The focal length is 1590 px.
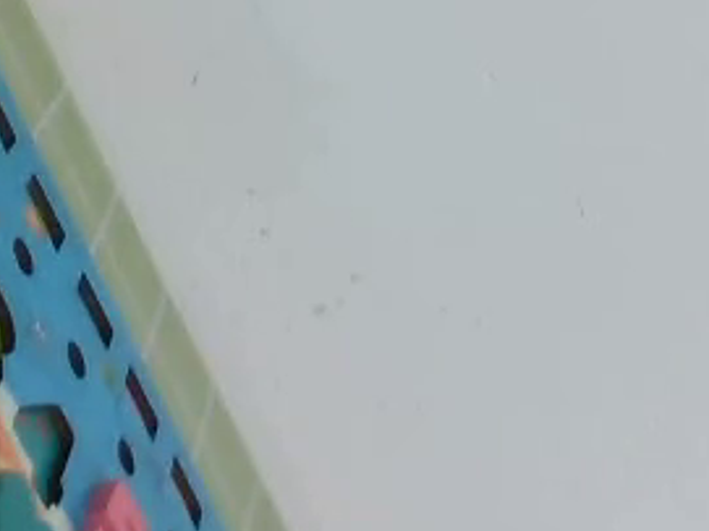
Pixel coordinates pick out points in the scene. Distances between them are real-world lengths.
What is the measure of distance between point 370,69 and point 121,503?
0.689 ft

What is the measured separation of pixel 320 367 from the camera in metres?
0.70

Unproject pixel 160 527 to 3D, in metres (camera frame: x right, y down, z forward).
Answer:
(-0.068, 0.091, 0.566)

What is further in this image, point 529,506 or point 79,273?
point 529,506

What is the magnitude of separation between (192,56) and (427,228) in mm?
122

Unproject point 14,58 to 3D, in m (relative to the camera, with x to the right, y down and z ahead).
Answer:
(-0.127, -0.077, 0.593)

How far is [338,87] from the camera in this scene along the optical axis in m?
0.64

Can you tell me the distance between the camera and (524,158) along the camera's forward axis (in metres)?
0.65

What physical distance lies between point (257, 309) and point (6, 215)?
7.34 inches

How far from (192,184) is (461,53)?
12.7 cm

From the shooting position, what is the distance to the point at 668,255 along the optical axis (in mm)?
662

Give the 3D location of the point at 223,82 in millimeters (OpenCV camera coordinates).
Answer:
(-53, -74, 642)

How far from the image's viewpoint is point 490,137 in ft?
2.11

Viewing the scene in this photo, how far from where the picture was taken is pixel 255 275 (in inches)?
26.83

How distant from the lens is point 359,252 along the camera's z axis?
2.206 feet

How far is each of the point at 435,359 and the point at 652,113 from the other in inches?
5.70

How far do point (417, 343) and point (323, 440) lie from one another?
0.07 meters

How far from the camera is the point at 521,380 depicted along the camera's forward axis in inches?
27.35

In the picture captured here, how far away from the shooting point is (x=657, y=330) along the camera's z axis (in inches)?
26.72

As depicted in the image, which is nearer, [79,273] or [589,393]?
[79,273]
